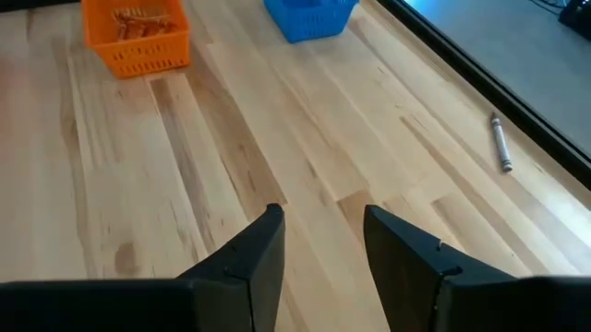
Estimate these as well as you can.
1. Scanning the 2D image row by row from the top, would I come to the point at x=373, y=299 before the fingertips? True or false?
False.
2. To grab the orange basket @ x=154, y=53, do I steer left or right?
left
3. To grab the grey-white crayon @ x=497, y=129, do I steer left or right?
right
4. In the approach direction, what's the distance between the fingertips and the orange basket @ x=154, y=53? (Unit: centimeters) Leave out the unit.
29.3
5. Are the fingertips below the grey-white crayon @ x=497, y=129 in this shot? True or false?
True.
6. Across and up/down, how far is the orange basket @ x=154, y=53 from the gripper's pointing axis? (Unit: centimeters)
19.1 to the left, then 5.7 up
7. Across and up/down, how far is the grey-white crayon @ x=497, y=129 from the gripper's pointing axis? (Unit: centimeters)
23.7 to the right, then 3.3 down
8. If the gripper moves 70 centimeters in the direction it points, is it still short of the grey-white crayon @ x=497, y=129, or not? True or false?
False.
